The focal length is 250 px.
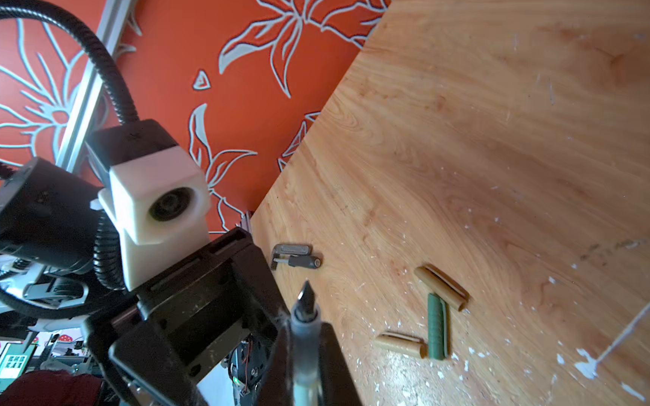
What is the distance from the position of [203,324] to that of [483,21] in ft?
1.559

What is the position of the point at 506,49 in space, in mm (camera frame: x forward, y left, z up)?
(323, -223, 179)

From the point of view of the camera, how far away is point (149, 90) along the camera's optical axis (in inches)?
19.72

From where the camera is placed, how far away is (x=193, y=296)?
0.148 meters

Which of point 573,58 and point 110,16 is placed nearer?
point 573,58

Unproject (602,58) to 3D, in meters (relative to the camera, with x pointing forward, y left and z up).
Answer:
(0.253, -0.260, 0.128)

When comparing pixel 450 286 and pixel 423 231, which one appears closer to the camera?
pixel 450 286

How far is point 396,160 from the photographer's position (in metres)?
0.395

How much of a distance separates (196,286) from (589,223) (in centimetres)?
30.4

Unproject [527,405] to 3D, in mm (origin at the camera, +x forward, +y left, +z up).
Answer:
(219, -158, -149)

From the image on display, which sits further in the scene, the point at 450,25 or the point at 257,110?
the point at 257,110

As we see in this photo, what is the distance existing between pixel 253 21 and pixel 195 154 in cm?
31.7

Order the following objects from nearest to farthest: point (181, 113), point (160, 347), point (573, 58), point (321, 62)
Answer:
point (160, 347)
point (573, 58)
point (181, 113)
point (321, 62)

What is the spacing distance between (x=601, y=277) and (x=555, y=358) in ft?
0.223

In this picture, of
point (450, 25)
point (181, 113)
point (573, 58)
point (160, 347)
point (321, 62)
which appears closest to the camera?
point (160, 347)

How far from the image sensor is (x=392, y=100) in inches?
17.43

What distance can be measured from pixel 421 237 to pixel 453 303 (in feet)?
0.261

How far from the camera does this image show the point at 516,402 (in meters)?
0.223

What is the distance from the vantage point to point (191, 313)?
14.9cm

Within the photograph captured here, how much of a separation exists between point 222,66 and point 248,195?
0.325m

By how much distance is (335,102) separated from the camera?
1.899ft

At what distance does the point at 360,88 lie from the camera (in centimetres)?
52.6

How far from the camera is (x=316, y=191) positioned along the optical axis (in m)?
0.522
